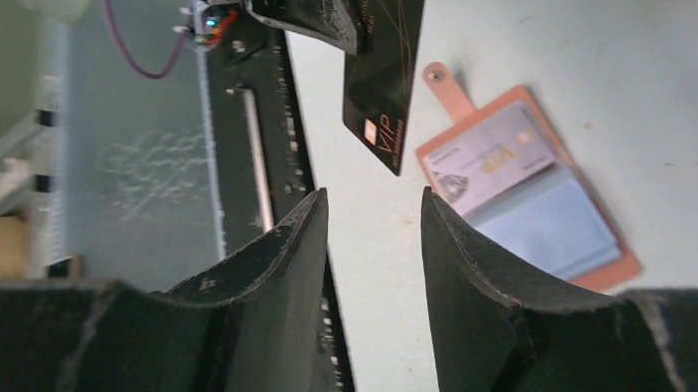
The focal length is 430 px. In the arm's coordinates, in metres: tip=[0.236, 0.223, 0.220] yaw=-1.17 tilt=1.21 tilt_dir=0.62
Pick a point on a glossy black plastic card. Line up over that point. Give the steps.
Glossy black plastic card: at (385, 61)
Where the gripper would land: (511, 234)
Error right in the image: about -0.005 m
Error up in the image: about 0.062 m
Image right, in the arm's axes = (cos(yaw), sin(yaw)) = (cos(-1.17), sin(-1.17)) = (0.390, -0.921)
Image up, in the arm's axes = (-sin(yaw), cos(yaw)) = (0.921, 0.390)
Move = error right * image right + error up * image up = -0.005 * (0.390, -0.921) + 0.062 * (0.921, 0.390) = (0.055, 0.029) m
Target = tip + move = (0.236, 0.223) + (0.055, 0.029) = (0.291, 0.252) m
Distance to move = sqrt(0.055^2 + 0.029^2) = 0.062 m
Already lined up (within 0.02 m)? 0.062 >= 0.02, so no
